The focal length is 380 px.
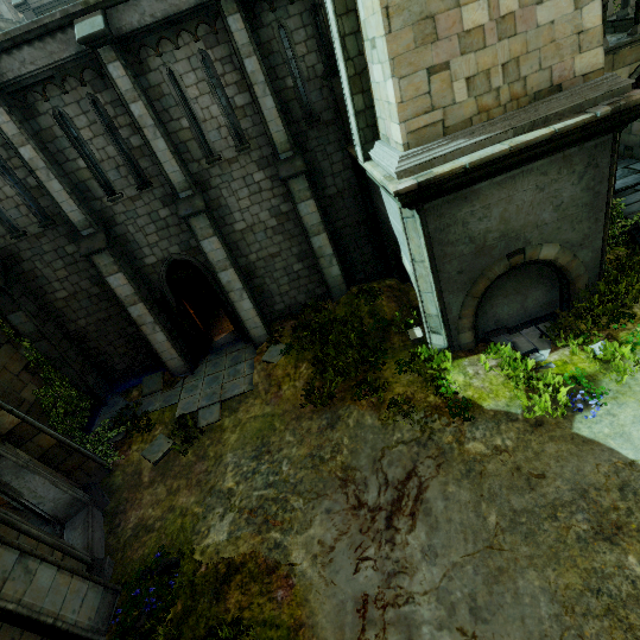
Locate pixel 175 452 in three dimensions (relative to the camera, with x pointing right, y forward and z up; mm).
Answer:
(-4282, 11757, -3941)

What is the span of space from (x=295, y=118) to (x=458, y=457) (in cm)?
1021

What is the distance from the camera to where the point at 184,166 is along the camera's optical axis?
11.3 meters

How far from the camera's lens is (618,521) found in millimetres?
6259

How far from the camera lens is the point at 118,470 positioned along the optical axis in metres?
11.9

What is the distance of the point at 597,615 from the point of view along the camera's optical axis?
219 inches

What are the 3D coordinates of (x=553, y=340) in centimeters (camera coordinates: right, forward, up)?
(609, 952, -51)

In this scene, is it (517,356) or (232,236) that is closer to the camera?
(517,356)

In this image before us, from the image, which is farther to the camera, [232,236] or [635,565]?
[232,236]

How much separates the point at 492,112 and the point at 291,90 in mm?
6012

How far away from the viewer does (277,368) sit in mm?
12401

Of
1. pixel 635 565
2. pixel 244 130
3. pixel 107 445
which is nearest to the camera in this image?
pixel 635 565

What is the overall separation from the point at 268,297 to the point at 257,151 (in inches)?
195

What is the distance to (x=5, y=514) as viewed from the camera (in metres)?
8.22

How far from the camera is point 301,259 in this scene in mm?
13433

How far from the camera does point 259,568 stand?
8.01 metres

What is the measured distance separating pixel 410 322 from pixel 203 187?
764 centimetres

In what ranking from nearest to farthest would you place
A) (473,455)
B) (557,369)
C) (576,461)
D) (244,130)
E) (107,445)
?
(576,461) → (473,455) → (557,369) → (244,130) → (107,445)

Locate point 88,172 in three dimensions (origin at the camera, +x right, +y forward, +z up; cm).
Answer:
(-672, 1142, 433)

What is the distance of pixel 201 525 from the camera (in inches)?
366

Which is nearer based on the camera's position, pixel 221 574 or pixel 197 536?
pixel 221 574

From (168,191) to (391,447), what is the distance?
32.5 ft

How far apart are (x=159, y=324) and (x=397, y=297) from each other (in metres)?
8.06
